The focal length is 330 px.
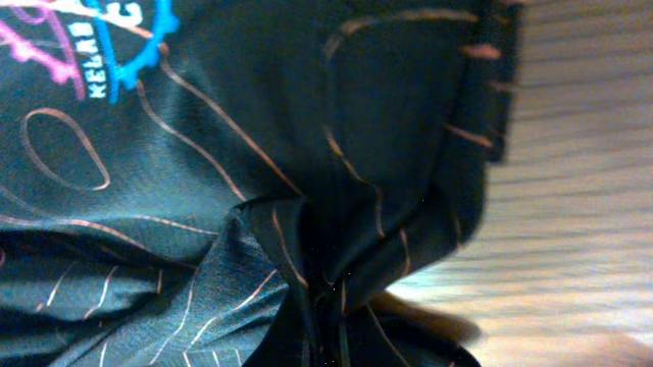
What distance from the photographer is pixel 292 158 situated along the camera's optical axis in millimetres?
78

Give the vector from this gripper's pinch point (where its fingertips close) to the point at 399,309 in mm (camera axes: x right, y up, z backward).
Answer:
(23, -3, -4)

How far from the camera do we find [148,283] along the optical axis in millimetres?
100

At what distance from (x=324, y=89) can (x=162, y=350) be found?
0.11 meters

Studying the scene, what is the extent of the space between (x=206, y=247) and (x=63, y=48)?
0.189ft

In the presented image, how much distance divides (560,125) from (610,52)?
0.049 ft

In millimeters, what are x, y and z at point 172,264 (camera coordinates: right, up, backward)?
(-46, -25, -100)

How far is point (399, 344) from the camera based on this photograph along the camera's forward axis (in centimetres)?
10.2

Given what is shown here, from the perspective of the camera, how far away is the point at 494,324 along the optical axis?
0.10 metres

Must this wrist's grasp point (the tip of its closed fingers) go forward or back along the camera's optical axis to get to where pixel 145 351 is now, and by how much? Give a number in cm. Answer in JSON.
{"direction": "forward", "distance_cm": 2.0}

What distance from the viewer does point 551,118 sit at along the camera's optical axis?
6.8cm

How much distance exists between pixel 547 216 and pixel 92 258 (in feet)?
0.42

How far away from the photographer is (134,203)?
0.287 feet

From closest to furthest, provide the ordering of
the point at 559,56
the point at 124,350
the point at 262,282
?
the point at 559,56 → the point at 262,282 → the point at 124,350

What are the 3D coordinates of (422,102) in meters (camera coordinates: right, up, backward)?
(0.021, 0.016, -0.068)

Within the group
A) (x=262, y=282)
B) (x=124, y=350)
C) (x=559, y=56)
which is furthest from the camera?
(x=124, y=350)

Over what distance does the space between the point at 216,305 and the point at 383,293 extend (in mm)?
48

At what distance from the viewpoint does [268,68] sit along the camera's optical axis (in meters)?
0.07

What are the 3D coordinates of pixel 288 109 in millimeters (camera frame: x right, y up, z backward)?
(-8, 16, -72)

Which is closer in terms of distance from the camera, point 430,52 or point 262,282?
point 430,52

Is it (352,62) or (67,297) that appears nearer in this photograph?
(352,62)

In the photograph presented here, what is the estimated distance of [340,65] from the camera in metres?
0.07

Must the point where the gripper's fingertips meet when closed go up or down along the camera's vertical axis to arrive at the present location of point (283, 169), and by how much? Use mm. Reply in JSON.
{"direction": "up", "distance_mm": 38}

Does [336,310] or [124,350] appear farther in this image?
[124,350]

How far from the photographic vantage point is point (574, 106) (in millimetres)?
67

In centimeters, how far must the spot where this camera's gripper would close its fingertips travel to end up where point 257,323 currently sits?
2.4

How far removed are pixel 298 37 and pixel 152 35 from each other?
0.03 m
